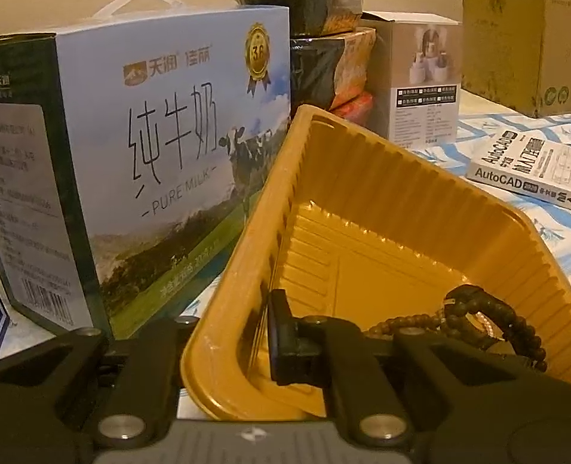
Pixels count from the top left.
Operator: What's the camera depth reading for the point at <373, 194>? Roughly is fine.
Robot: Roughly 334 millimetres
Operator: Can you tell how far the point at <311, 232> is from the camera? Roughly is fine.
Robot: Roughly 304 millimetres
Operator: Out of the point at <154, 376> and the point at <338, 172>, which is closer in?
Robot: The point at <154, 376>
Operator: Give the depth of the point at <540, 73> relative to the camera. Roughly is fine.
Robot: Roughly 747 millimetres
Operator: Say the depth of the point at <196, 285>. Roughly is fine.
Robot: Roughly 322 millimetres
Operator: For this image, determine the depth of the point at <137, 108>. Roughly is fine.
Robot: Roughly 223 millimetres
